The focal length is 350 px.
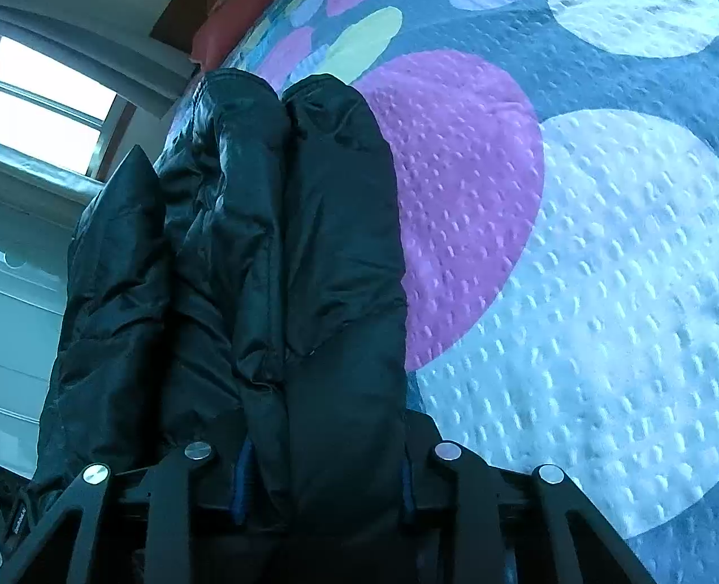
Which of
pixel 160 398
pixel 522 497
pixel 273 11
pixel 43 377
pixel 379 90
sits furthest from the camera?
pixel 43 377

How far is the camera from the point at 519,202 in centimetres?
9.9

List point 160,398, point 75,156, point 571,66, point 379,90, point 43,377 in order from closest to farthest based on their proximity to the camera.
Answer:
1. point 571,66
2. point 160,398
3. point 379,90
4. point 43,377
5. point 75,156

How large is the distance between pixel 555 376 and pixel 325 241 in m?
0.077

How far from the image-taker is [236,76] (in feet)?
0.489

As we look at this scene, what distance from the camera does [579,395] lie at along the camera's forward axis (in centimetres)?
7.2

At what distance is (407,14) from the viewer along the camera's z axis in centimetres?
17.8

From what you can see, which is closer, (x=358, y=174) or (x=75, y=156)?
(x=358, y=174)

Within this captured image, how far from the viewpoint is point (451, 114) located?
0.427 feet

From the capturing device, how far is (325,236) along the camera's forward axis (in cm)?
10.8

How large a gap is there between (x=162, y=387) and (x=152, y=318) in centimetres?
2.8

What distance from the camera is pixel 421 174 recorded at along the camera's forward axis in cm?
13.6

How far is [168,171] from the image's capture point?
0.171 metres

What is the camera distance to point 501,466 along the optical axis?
0.080 meters

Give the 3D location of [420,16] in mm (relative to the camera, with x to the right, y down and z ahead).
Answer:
(43, -172, 166)

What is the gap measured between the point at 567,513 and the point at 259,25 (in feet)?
3.184

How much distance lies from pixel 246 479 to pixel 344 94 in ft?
0.562

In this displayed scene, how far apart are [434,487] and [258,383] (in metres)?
0.057

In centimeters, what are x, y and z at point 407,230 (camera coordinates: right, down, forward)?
(1.9, -2.4, 13.6)

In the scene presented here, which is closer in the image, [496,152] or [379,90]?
[496,152]

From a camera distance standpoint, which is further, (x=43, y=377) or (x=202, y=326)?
(x=43, y=377)

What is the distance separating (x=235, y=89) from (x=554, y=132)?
141 mm

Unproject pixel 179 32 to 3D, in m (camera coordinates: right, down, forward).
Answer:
(-0.796, -1.228, 1.122)
